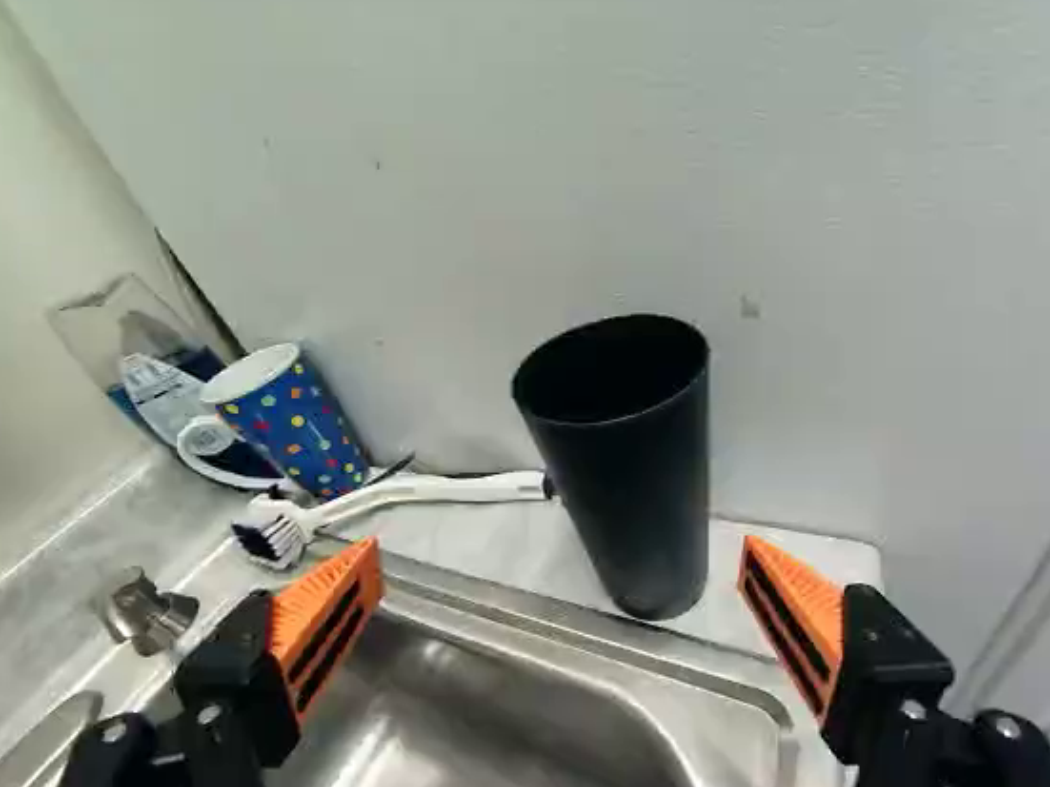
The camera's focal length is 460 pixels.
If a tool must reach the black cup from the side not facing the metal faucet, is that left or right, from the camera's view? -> Right.
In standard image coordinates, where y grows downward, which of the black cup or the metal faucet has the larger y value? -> The metal faucet.
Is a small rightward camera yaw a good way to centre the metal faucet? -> No.
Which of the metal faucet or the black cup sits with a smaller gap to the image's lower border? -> The metal faucet.
